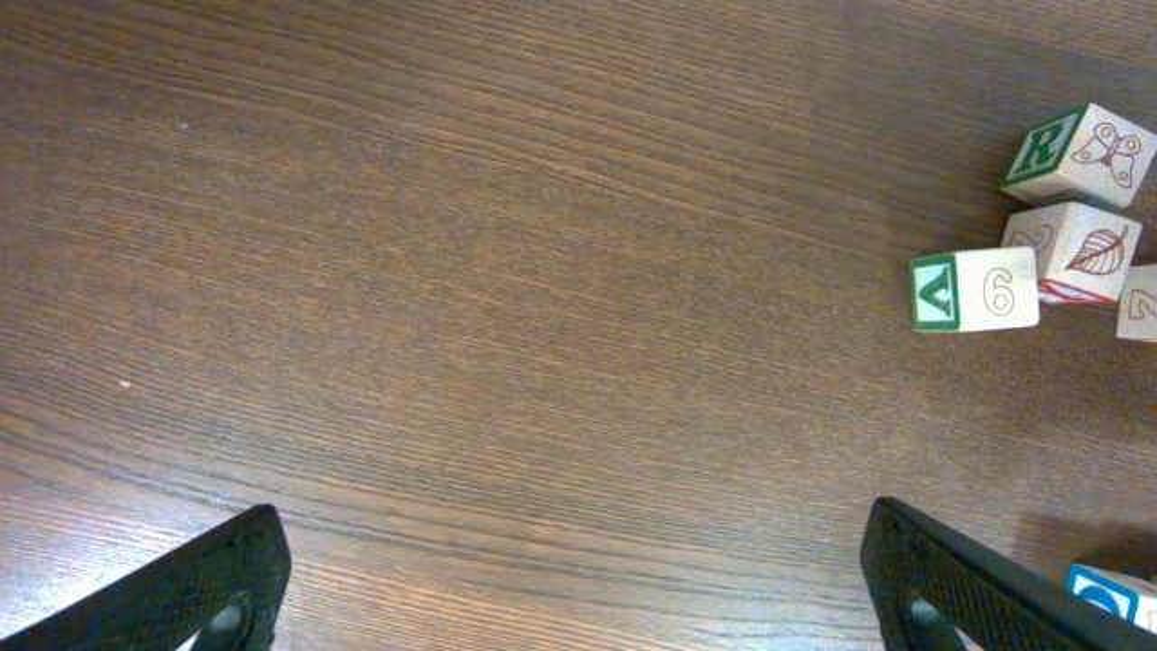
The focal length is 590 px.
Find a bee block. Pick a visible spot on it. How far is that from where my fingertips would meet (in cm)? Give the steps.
Where the fingertips would meet: at (574, 534), depth ≈ 9.5 cm
Bee block: at (1081, 241), depth ≈ 21.8 cm
Forward = object depth - fingertip depth = 21.8 - 9.5 = 12.3 cm
Right of the fingertips ≈ 18.9 cm
Down from the fingertips ≈ -6.6 cm
Total distance = sqrt(forward^2 + right^2 + down^2) = sqrt(12.3^2 + 18.9^2 + (-6.6)^2) = 23.5 cm
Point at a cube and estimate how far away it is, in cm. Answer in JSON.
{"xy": [1081, 160], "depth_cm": 21.9}
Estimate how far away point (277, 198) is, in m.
0.241
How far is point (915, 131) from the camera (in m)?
0.249
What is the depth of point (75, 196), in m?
0.239
